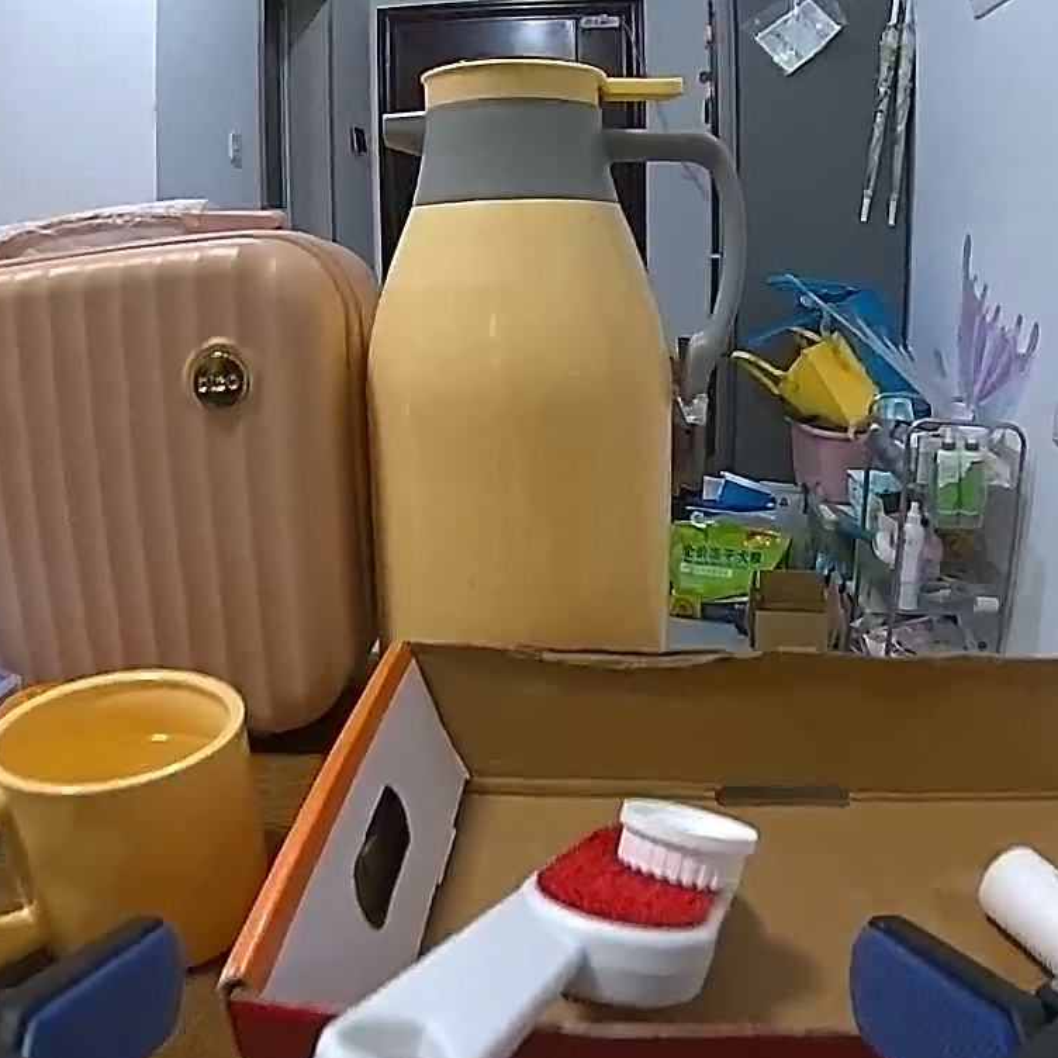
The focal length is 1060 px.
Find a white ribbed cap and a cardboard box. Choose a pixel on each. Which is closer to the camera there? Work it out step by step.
White ribbed cap: at (699, 849), depth ≈ 29.1 cm
Cardboard box: at (792, 608), depth ≈ 213.3 cm
Compare the depths: 29.1 < 213.3
Closer to the camera: white ribbed cap
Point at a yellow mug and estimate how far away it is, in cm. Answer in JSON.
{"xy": [120, 798], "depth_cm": 30.8}
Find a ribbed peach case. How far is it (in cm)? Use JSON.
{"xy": [27, 493], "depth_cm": 44.6}
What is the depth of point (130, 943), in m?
0.123
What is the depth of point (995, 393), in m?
2.028
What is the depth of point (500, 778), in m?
0.452
